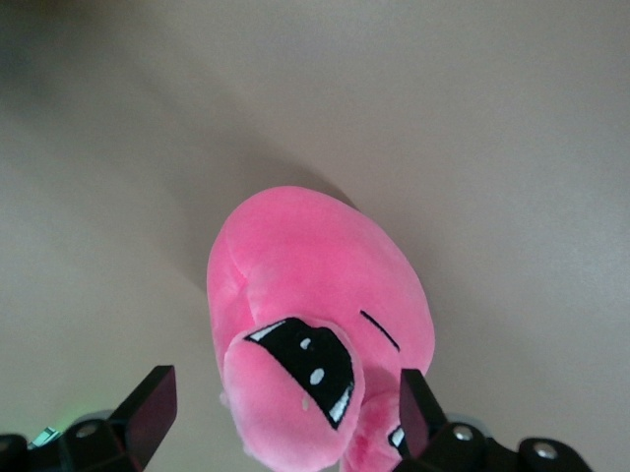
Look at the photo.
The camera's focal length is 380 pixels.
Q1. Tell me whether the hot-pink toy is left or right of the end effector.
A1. Right.

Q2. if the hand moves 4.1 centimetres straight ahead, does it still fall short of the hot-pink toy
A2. No.

